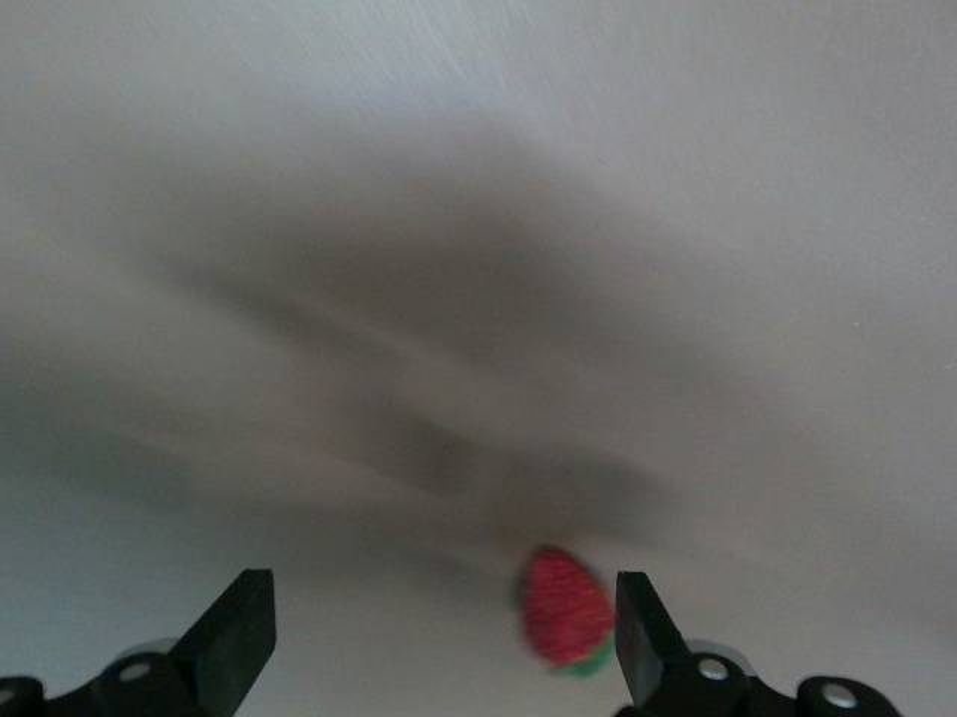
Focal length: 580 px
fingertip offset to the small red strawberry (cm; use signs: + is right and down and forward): (+4, +2, +3)
